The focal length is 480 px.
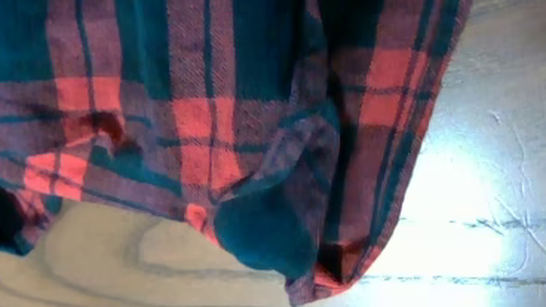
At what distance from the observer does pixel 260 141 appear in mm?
146

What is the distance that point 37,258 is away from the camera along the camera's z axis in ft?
1.046

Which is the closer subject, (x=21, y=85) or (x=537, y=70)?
(x=537, y=70)

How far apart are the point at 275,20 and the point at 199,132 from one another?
0.042 metres

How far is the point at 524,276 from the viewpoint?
168 mm

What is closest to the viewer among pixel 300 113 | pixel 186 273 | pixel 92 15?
pixel 300 113

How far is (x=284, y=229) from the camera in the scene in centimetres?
16.5

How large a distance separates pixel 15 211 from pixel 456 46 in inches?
10.60

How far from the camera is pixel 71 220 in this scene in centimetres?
28.3

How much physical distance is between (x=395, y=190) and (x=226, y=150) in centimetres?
5.8

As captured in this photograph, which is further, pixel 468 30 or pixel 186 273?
pixel 186 273

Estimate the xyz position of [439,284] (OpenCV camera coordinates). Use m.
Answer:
(0.063, 0.049, 0.184)

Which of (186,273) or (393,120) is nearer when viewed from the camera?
(393,120)

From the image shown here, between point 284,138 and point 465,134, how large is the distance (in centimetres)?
6.2

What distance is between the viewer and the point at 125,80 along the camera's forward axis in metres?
0.176

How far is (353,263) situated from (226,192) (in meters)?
0.056

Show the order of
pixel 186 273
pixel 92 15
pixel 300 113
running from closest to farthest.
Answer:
1. pixel 300 113
2. pixel 92 15
3. pixel 186 273

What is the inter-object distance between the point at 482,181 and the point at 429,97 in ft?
0.118

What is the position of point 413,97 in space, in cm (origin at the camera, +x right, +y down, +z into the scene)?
(4.2, -1.7, 15.1)

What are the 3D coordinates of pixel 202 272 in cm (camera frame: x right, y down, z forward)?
(-3.7, 6.1, 24.4)

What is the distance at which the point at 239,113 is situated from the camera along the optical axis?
146 millimetres

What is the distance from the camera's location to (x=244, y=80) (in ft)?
0.467

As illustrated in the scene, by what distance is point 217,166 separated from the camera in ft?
0.502
